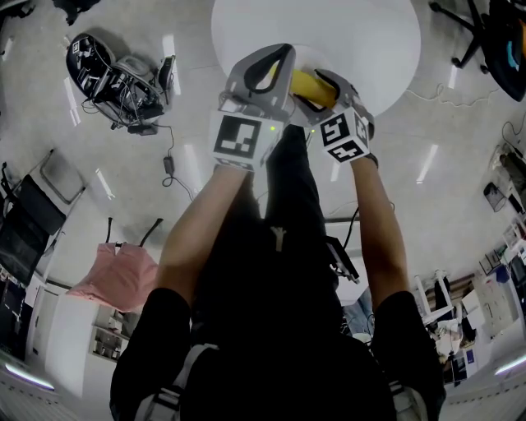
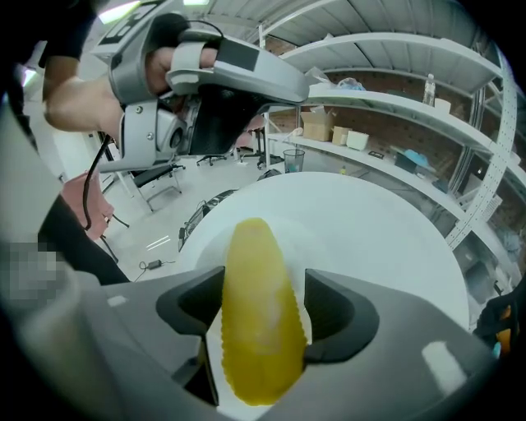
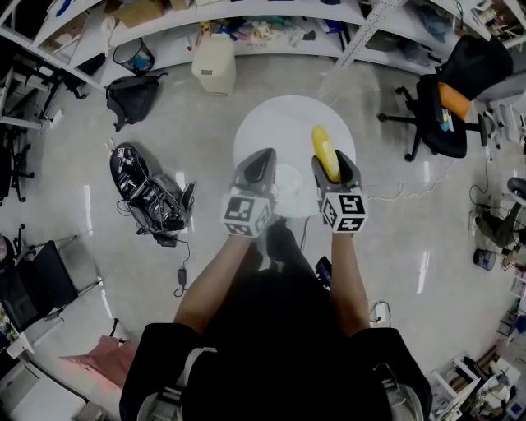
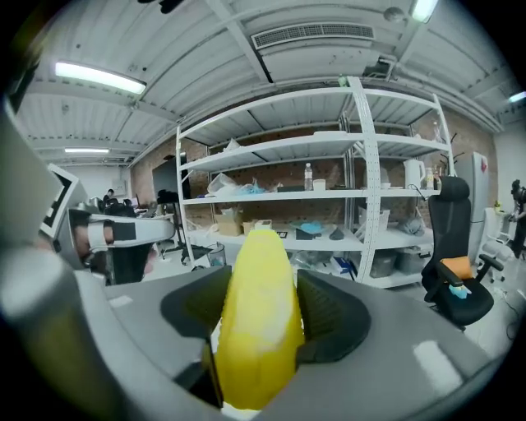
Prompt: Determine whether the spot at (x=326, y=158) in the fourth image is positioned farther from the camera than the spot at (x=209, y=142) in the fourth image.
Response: no

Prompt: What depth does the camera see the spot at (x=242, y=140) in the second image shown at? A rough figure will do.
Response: Close to 11 cm.

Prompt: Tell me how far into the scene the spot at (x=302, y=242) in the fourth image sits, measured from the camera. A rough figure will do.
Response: About 98 cm from the camera.

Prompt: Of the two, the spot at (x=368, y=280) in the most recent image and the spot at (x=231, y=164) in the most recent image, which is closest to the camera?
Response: That's the spot at (x=368, y=280) in the most recent image.

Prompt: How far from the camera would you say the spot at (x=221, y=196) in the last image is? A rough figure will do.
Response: It's 113 cm away.

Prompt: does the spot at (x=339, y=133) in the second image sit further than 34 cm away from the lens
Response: yes

